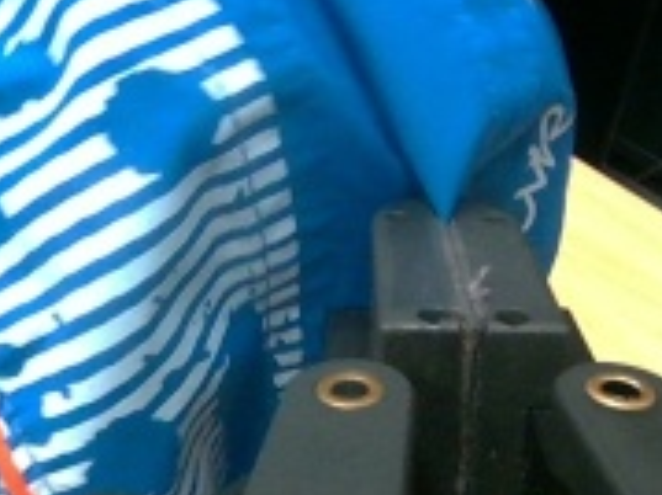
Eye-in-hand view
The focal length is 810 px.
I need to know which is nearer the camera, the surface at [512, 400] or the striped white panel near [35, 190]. surface at [512, 400]
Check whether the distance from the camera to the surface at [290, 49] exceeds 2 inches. Yes.
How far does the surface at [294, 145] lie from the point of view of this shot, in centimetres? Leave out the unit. 9.7
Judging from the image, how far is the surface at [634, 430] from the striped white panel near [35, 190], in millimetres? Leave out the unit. 81
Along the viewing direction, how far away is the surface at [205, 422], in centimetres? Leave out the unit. 9.9
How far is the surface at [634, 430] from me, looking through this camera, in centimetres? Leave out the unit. 6.6
